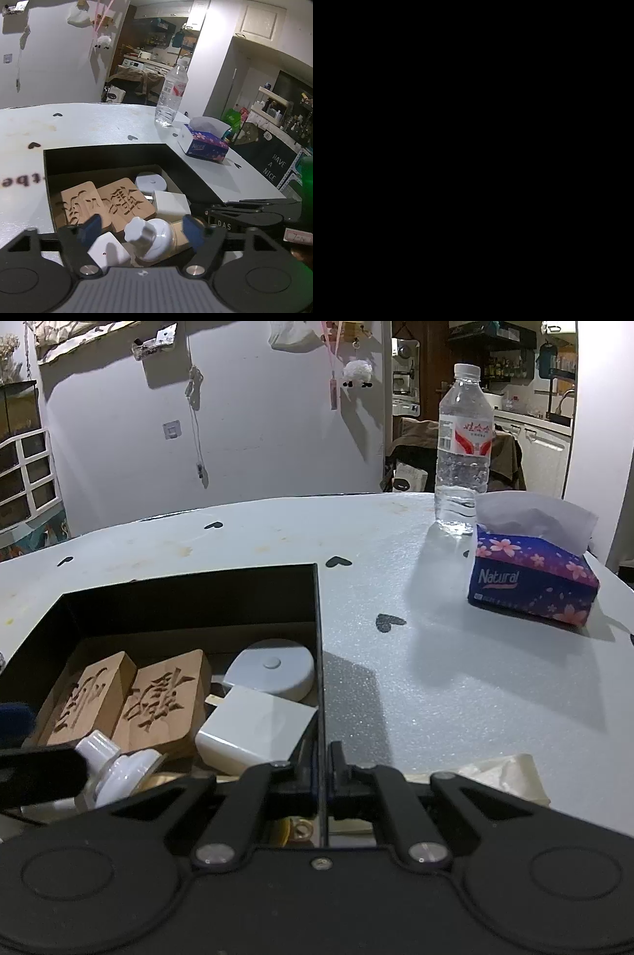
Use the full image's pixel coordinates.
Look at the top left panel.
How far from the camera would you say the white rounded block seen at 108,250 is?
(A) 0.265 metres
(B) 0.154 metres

B

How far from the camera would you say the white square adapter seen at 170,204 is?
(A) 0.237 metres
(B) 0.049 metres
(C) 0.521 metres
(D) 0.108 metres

A

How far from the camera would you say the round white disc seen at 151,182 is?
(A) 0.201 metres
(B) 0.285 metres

B

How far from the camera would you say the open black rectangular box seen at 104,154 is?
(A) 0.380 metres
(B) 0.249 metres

B

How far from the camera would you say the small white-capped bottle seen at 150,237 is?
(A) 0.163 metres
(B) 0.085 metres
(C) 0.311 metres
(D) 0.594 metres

A

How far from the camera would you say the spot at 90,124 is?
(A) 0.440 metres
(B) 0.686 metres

A

